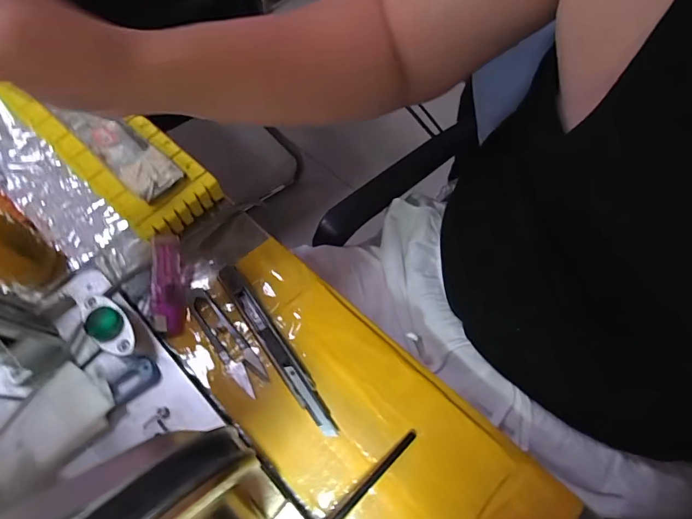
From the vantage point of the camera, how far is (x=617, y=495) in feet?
1.12

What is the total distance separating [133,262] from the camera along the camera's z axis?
0.36 meters

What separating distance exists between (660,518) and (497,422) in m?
0.16

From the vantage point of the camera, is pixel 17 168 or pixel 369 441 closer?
pixel 369 441

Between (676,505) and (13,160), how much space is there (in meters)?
0.71

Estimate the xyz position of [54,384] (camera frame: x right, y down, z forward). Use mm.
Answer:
(-205, 88, 289)

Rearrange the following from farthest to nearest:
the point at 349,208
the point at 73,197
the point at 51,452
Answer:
the point at 349,208 > the point at 73,197 > the point at 51,452

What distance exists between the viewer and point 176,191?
36.1 cm

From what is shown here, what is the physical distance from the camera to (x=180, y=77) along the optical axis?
249 mm

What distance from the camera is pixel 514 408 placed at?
359mm

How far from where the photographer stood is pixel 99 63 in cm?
21.7

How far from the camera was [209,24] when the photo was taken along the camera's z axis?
10.96 inches

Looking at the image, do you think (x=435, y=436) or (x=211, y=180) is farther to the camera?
(x=211, y=180)

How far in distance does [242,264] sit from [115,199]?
0.424ft

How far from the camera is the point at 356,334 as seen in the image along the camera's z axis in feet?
1.09

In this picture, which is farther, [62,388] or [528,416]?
[528,416]

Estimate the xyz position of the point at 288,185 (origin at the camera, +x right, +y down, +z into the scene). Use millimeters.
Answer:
(-178, -231, 1276)

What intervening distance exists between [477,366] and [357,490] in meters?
0.16

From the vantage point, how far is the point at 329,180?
1.30 metres

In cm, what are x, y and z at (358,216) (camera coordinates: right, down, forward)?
(1.6, -5.6, 52.4)

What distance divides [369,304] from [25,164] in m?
0.38

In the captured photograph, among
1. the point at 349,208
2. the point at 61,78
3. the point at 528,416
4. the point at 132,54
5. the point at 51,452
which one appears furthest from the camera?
the point at 349,208

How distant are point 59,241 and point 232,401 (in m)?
0.23
